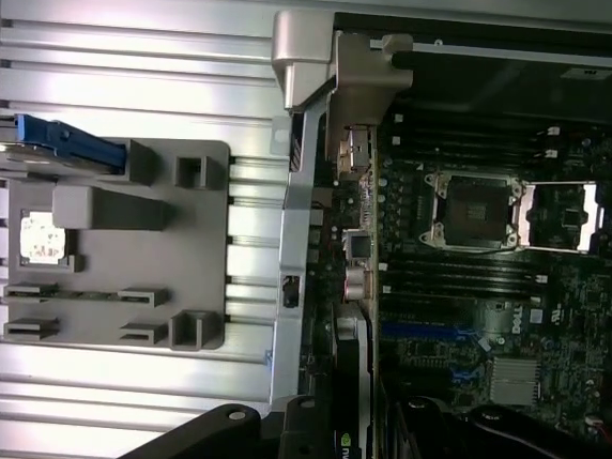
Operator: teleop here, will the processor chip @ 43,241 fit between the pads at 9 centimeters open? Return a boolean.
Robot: True
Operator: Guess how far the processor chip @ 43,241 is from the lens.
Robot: I'd say 40.3 centimeters.
